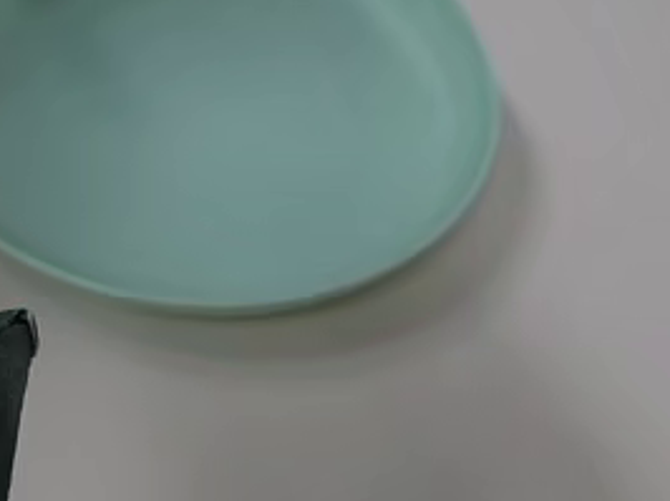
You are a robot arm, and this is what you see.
(1) From the camera's viewpoint, is the spot at pixel (18,348) closer in than the spot at pixel (391,315)?
A: Yes B: No
Solution: A
(2) whats closer to the camera the spot at pixel (217,127) or the spot at pixel (497,441)
A: the spot at pixel (497,441) B: the spot at pixel (217,127)
Solution: A
(3) The spot at pixel (431,358) — depth?
A: 284 mm B: 164 mm
Solution: A
